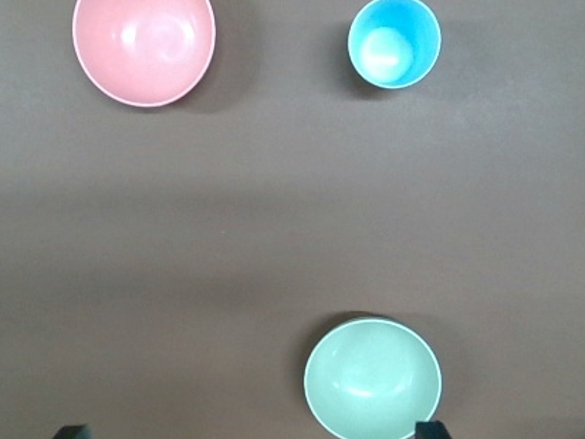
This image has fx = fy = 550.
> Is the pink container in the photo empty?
Yes, the pink container is empty.
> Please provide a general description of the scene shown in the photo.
The photo shows a plain greyish-brown surface viewed from above. A pink bowl and a blue cup are near the top, and a mint green bowl is near the bottom. Two dark gripper tips are visible at the bottom edge.
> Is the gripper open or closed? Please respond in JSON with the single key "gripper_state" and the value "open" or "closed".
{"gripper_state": "open"}
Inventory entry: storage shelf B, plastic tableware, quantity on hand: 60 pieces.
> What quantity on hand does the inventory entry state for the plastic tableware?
The inventory entry states a quantity of 60 pieces.
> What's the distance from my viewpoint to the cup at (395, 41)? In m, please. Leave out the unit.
0.524
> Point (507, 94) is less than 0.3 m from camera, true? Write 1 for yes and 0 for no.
0
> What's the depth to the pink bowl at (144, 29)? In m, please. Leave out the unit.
0.543
